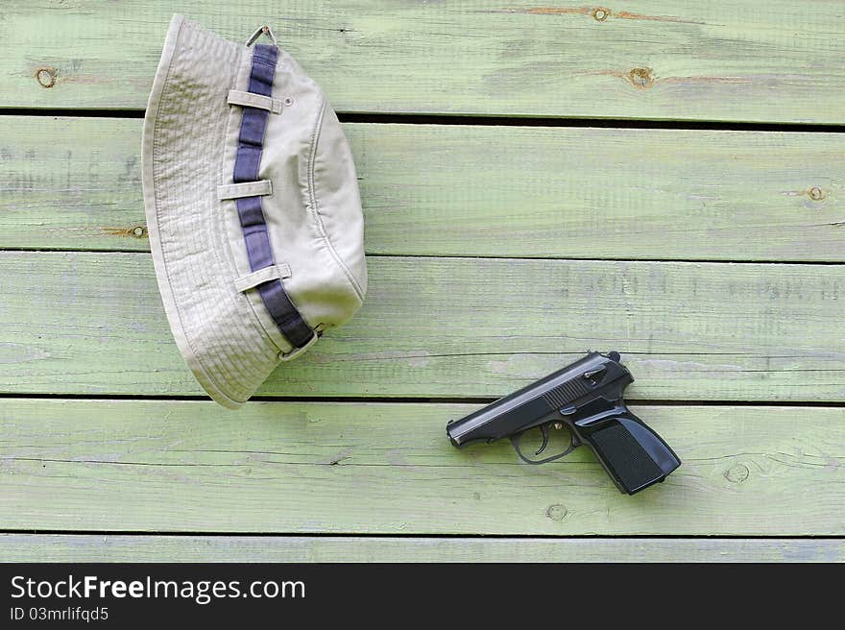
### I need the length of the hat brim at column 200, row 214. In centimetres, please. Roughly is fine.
31 cm, roughly.

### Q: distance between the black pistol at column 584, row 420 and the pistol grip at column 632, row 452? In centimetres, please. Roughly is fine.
Estimated: 5 cm.

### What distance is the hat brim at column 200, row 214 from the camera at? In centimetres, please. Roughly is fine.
Approximately 75 cm.

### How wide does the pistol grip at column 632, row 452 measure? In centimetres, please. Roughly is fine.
Probably around 5 cm.

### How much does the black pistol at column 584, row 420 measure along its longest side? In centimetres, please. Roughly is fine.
It's about 20 cm long.

